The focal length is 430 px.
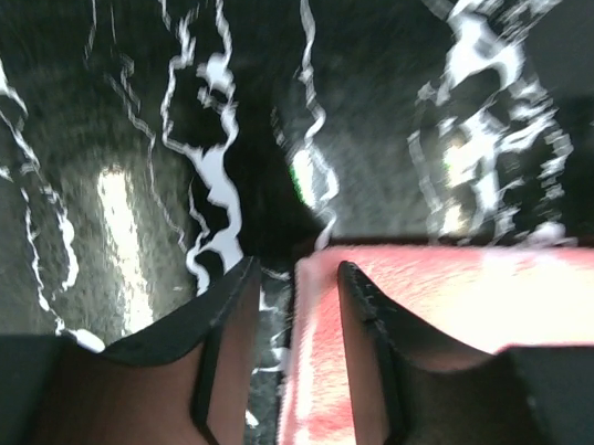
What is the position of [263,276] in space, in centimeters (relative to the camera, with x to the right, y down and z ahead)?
(-1.2, 2.0, 15.9)

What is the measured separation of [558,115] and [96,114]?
16.5 cm

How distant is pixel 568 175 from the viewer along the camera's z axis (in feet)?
0.558

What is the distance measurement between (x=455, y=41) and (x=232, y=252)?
10.7 cm

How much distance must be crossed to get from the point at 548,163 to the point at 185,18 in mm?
144

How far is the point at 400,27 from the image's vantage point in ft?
0.467

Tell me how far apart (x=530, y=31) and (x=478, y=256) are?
0.086m

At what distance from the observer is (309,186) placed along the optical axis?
6.00 inches

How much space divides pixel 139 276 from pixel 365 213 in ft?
0.274

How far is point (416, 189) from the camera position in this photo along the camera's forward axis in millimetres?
160

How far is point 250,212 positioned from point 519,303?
117 mm

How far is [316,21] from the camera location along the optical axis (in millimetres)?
137

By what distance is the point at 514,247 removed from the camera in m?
0.175

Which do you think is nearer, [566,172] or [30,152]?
[30,152]

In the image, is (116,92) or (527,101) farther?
(527,101)

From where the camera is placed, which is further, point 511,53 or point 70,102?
point 511,53

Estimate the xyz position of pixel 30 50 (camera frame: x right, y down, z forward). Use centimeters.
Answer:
(-7.8, -5.1, 12.6)

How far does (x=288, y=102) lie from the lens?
0.143 m

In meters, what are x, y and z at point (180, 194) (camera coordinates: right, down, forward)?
(-0.039, -0.009, 0.146)

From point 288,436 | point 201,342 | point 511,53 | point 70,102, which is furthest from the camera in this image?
point 288,436

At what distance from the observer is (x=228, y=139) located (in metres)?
0.143

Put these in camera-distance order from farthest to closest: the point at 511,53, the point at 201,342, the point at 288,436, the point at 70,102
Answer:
the point at 288,436 → the point at 511,53 → the point at 70,102 → the point at 201,342

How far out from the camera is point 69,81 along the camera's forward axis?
130mm
